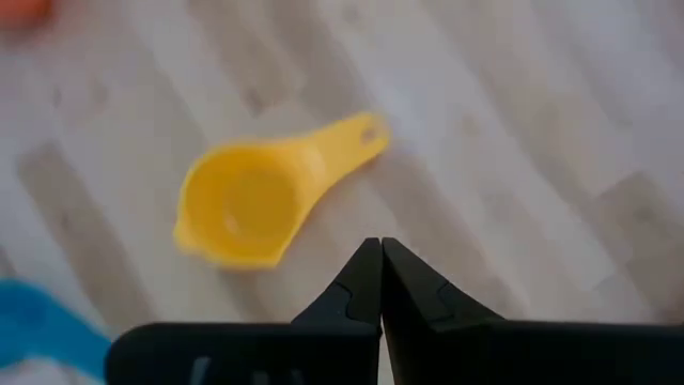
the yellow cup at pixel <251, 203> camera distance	24.5 centimeters.
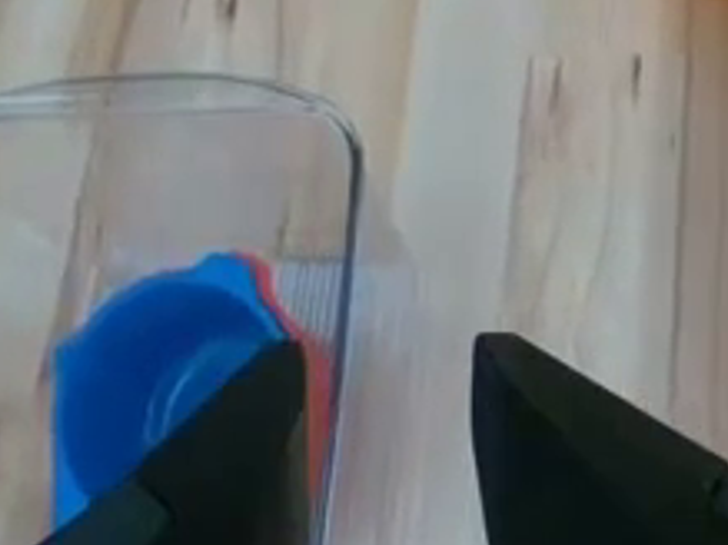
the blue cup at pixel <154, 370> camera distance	35.5 centimeters.
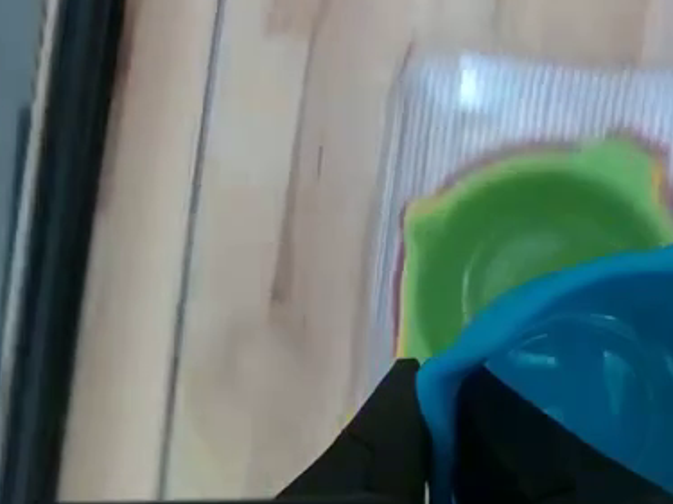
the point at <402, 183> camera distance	23.4 centimeters.
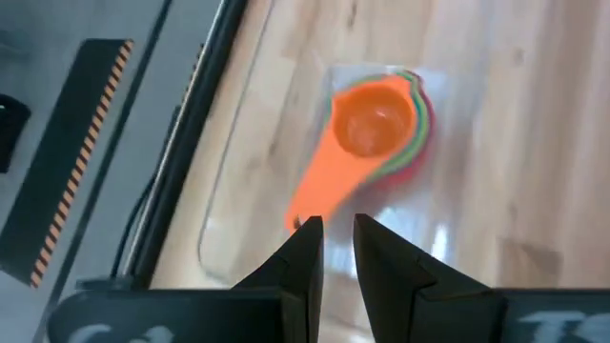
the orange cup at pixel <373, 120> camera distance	23.0 centimeters.
